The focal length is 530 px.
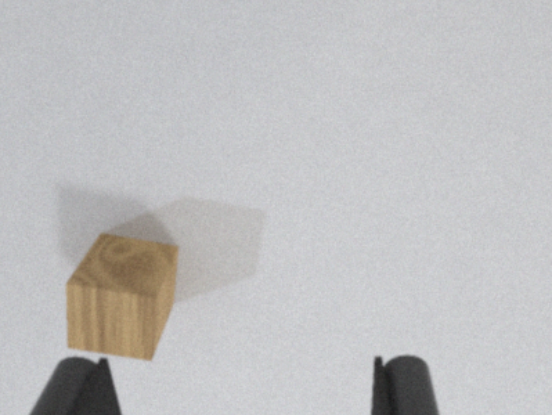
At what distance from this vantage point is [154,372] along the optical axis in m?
0.287

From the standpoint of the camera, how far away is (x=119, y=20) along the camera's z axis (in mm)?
192

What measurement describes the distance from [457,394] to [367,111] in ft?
0.544

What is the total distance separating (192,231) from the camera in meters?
0.238

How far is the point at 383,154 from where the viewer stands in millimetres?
210

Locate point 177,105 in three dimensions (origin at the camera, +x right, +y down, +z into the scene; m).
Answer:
(-0.038, -0.040, 0.208)

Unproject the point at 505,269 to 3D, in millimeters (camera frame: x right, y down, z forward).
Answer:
(103, 28, 234)

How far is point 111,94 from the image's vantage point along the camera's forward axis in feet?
0.682

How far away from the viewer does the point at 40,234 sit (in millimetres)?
246

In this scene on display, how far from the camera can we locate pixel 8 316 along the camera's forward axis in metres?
0.274

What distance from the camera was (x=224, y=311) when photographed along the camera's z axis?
0.261 metres

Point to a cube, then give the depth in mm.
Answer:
[121,296], 215 mm
